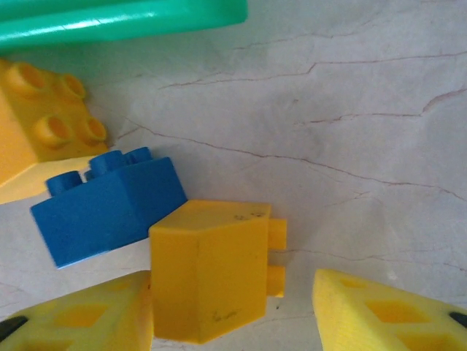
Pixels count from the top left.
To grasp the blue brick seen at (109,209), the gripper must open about 2.5 cm.
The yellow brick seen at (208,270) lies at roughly 7.1 cm from the camera.
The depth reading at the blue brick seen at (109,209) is 7.7 cm.
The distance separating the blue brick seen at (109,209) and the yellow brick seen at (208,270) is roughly 3.1 cm.
